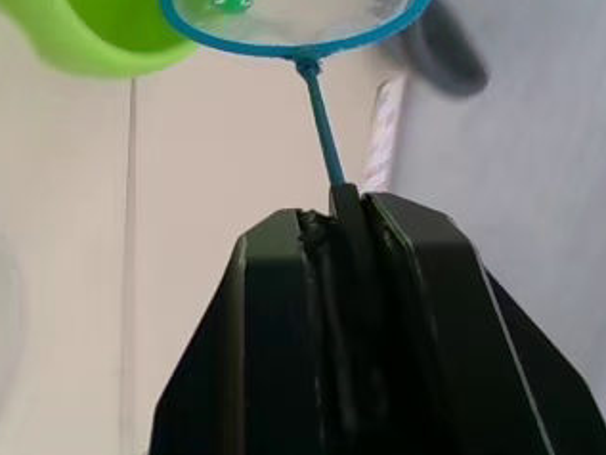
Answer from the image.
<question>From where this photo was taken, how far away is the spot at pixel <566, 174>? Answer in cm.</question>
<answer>71.4 centimetres</answer>
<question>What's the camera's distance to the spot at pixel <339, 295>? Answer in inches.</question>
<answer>3.0 inches</answer>
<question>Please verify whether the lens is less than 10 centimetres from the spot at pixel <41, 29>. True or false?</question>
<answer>false</answer>
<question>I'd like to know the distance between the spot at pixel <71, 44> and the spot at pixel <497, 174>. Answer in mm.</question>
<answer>563 millimetres</answer>
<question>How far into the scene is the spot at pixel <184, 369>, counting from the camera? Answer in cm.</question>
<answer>6.6 centimetres</answer>
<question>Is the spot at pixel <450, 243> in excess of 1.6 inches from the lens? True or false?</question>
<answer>true</answer>
